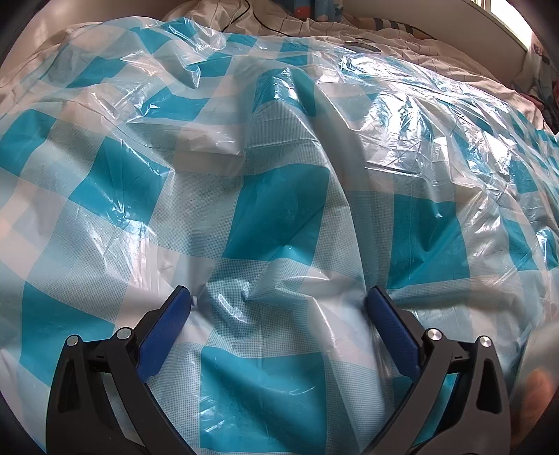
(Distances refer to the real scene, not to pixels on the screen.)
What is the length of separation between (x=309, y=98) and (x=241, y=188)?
0.084 m

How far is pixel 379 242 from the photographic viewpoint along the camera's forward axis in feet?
0.352

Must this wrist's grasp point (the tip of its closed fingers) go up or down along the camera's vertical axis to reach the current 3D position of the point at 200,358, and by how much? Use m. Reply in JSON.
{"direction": "down", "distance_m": 0.024}

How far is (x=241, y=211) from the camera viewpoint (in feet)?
0.375

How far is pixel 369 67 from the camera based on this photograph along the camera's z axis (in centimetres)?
28.0

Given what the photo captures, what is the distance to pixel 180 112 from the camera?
0.152 meters

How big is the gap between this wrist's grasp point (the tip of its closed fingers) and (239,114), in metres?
0.130

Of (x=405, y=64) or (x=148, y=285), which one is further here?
(x=405, y=64)

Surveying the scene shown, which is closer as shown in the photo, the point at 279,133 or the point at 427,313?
the point at 427,313

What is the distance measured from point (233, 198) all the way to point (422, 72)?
53.6 cm

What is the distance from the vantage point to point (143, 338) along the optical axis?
6.1 cm

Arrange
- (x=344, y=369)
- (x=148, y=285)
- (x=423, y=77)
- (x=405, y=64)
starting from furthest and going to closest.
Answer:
(x=405, y=64)
(x=423, y=77)
(x=148, y=285)
(x=344, y=369)

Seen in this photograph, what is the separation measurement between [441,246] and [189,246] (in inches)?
5.77

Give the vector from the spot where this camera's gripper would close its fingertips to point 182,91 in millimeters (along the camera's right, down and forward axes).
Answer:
(-100, -179, 48)

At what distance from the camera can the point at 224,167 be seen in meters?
0.128

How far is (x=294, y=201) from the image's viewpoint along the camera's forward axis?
0.110 meters

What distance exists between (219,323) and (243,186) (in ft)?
0.247

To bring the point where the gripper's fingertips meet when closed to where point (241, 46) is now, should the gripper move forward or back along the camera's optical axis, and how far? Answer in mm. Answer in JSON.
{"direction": "forward", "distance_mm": 178}

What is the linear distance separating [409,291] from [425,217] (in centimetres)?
4.4

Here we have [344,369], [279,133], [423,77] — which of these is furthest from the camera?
[423,77]

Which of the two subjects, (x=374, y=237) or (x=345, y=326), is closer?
(x=345, y=326)

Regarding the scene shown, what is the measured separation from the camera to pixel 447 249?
0.326 feet

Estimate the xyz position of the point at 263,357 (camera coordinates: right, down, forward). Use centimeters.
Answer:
(-0.6, 5.7, 8.3)

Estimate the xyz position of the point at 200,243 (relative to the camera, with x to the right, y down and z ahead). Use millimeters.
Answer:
(-42, 8, 110)

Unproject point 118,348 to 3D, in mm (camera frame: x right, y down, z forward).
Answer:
(-56, 43, 52)

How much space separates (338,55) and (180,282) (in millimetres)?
441

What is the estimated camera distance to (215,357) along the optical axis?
0.082 metres
